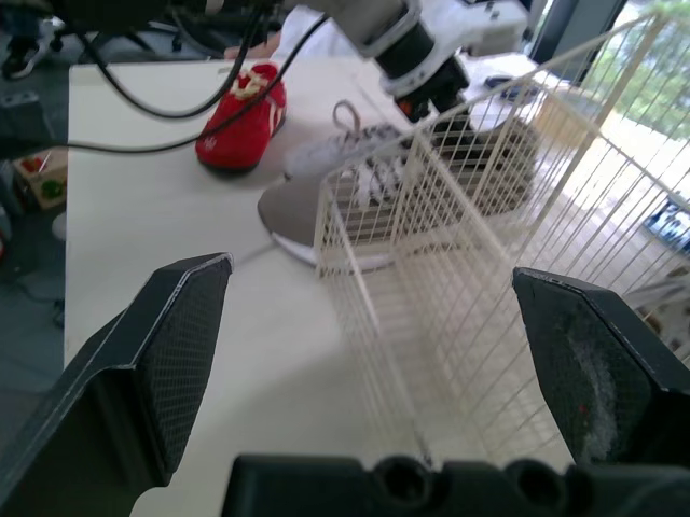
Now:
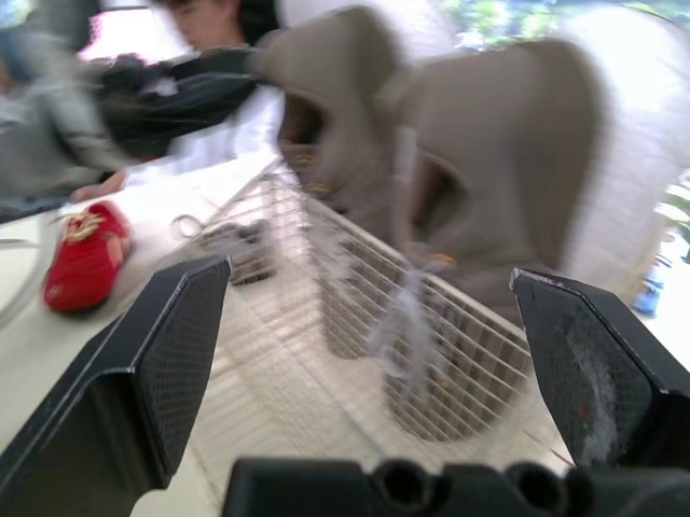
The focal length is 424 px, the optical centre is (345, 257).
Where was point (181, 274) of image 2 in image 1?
on the gripper
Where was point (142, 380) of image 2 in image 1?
on the gripper
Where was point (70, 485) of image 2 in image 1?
on the gripper
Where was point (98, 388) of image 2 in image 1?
on the gripper
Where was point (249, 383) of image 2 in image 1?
[387, 299]
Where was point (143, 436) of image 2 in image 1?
on the gripper
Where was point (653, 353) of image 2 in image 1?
on the gripper
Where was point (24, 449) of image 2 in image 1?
on the gripper
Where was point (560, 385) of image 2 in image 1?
on the gripper
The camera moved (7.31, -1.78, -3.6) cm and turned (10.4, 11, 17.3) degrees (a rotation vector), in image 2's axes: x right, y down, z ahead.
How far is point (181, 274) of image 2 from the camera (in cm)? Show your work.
Match in image 1: it moves with the camera, so can't triangulate
Estimated depth ≈ 8.0 cm
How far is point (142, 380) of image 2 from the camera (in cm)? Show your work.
Match in image 1: it moves with the camera, so can't triangulate
Estimated depth ≈ 6.0 cm
